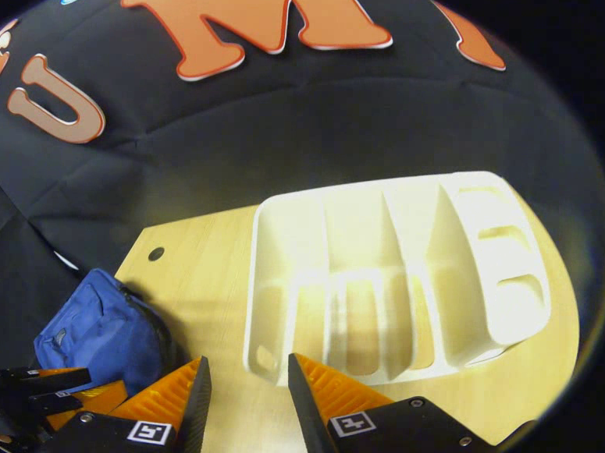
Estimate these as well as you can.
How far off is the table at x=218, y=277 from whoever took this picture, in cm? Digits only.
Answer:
49
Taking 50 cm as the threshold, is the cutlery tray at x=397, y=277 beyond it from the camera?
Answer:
No
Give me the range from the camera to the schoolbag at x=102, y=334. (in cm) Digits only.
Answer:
29
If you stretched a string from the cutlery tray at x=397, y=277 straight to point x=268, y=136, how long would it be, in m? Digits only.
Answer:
0.39
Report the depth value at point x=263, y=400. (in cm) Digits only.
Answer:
27
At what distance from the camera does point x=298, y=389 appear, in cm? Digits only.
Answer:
10
